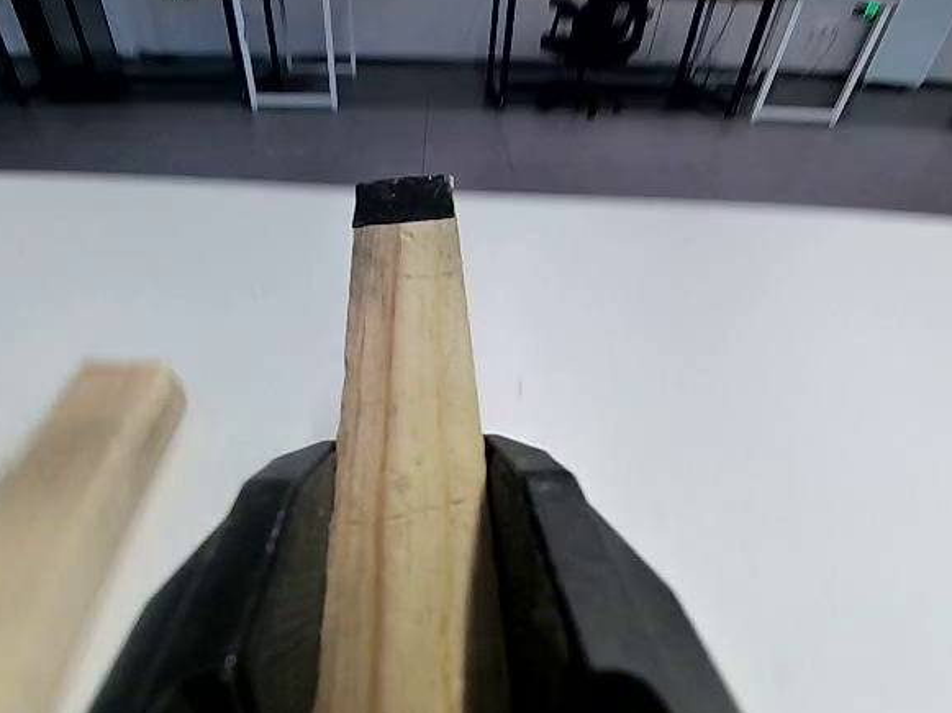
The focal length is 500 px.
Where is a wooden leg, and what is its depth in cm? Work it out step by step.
Pixel: (400, 390)
Opposite edges: (336, 459), (485, 470)
Apparent size = √((485 - 336)² + (470 - 459)²) = 149 px
True size ≈ 2.6 cm
Distance = focal length × true size / apparent size = 500 × 2.6 / 149 = 8.7 cm
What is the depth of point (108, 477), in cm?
14.2
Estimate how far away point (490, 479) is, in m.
0.086
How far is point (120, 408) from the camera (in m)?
0.156
